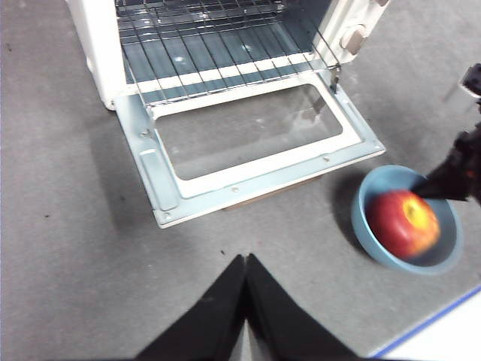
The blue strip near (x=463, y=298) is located 15.5 inches from the end effector's fingertips.
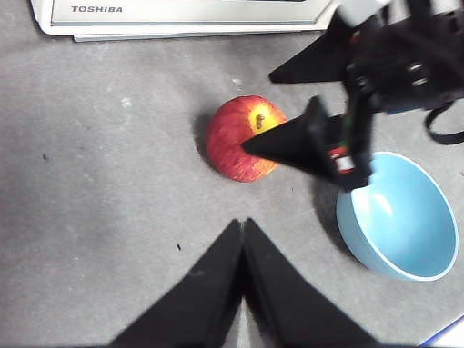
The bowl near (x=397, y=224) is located 13.7 inches from the end effector's fingertips.
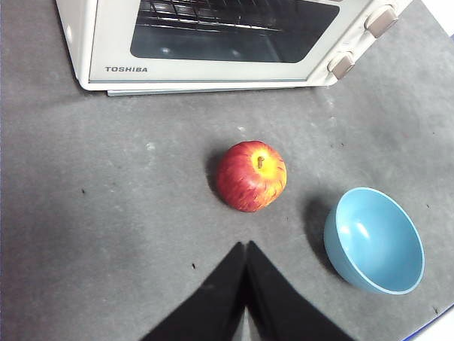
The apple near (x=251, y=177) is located 8.7 inches from the end effector's fingertips.
